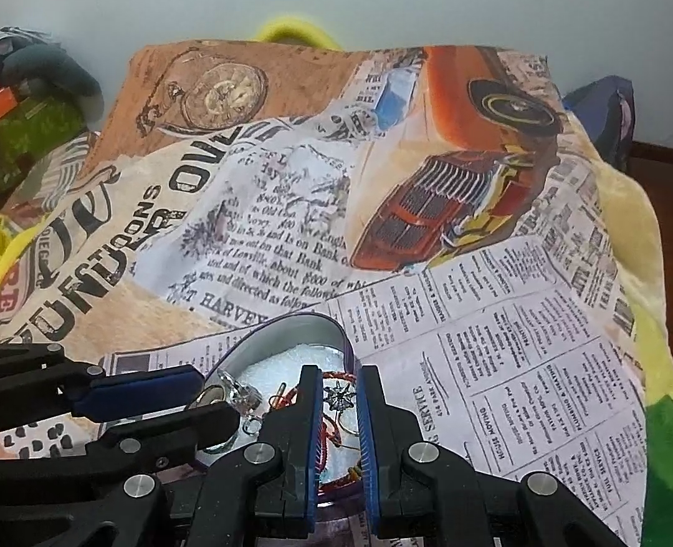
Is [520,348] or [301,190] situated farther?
[301,190]

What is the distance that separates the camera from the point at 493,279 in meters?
0.225

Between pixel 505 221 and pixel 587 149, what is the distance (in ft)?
0.864

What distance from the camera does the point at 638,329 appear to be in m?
0.194

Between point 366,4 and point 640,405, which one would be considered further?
point 366,4

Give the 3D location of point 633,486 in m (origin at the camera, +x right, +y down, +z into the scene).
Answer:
(0.146, 0.103, 0.124)

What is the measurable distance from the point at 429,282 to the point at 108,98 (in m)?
1.733

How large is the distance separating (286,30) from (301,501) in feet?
4.518

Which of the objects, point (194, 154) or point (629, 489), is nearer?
point (629, 489)

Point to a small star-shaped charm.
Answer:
[339,395]

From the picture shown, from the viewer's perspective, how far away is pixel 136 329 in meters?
0.237

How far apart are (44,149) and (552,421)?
5.650 feet

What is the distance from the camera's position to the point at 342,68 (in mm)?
632

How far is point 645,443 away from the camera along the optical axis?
138 millimetres

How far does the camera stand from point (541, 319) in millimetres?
200

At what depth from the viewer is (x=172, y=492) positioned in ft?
0.216

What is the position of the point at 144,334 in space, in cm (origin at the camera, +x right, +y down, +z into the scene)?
(-13.0, 4.1, 23.6)

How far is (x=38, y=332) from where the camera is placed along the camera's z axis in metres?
0.203
